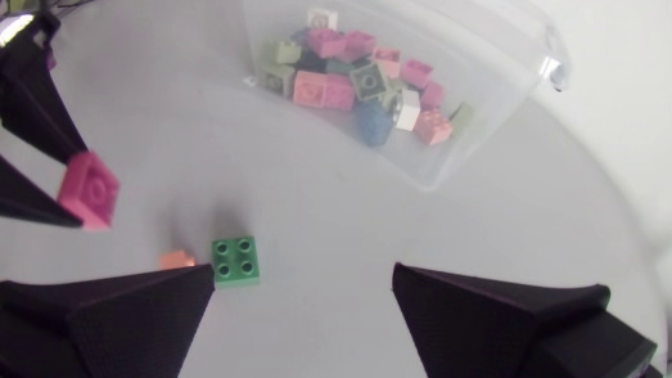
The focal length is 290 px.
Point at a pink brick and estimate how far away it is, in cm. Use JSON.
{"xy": [88, 189], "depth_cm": 11.9}
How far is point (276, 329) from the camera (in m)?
0.191
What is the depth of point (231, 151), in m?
0.268
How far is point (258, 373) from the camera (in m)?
0.173
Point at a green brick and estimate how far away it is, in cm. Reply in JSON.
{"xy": [235, 261], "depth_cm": 19.5}
